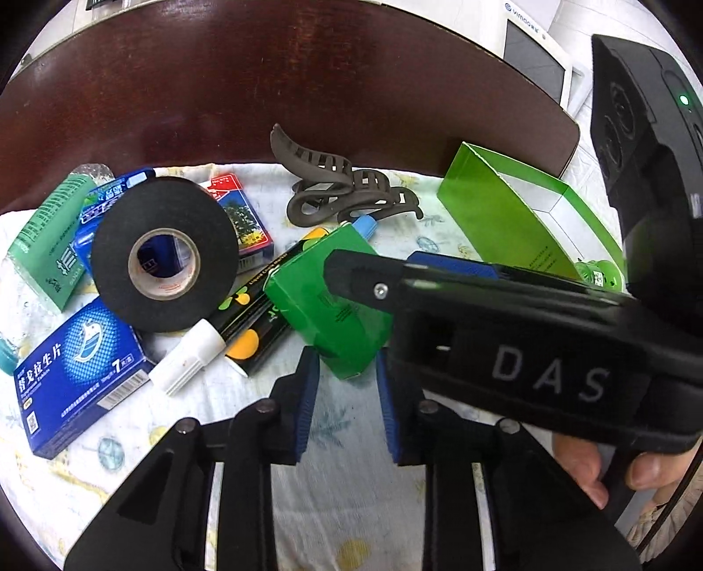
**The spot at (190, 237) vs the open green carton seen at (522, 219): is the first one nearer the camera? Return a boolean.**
True

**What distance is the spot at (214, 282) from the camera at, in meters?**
0.112 m or so.

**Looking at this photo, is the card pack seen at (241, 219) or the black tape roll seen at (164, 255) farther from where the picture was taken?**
The card pack sits farther back.

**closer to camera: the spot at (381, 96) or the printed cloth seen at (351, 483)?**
That would be the printed cloth seen at (351, 483).

